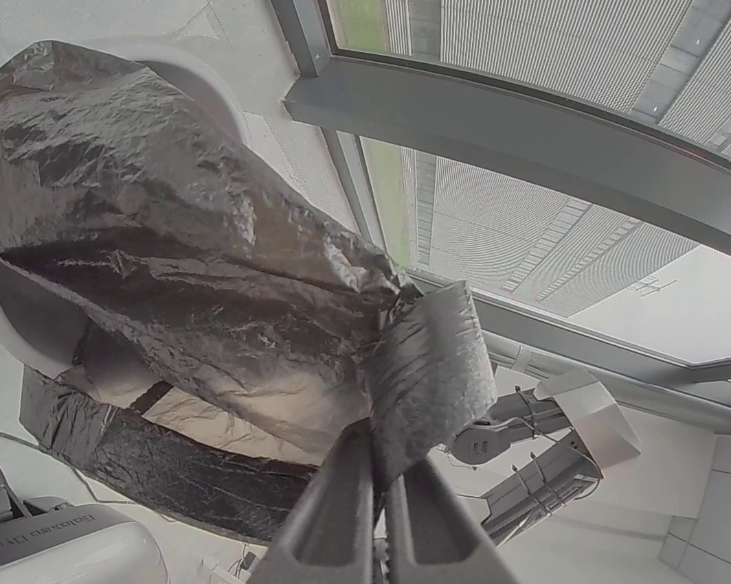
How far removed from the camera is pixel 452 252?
1528 mm

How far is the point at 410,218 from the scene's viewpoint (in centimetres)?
135.3

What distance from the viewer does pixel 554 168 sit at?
1.740 ft

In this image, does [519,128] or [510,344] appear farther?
[510,344]

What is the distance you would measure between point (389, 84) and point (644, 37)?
0.460m

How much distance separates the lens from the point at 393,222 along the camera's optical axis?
1445 millimetres

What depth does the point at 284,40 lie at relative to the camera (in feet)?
1.847

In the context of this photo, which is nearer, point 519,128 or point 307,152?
point 519,128

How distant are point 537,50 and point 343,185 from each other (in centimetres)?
71.1

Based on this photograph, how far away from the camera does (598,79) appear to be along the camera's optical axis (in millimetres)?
483

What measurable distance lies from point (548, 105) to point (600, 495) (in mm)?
2856

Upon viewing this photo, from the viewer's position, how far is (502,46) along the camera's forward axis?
0.509 m

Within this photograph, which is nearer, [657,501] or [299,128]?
[299,128]

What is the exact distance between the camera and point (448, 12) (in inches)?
19.03

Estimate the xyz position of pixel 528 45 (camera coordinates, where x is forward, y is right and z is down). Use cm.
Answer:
(48.5, 28.2, -41.4)

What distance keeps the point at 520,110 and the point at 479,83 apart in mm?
98

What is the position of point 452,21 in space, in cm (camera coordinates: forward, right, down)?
(50.0, 15.2, -46.5)

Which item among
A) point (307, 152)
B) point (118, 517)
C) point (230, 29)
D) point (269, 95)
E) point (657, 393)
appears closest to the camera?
point (118, 517)

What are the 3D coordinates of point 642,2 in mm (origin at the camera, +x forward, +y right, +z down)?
(318, 397, -396)

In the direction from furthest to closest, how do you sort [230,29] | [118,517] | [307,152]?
[307,152], [230,29], [118,517]

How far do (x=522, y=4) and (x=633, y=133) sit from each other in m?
0.318

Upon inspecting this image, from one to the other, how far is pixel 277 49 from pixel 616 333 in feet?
6.559

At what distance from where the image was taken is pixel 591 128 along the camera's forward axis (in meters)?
0.533
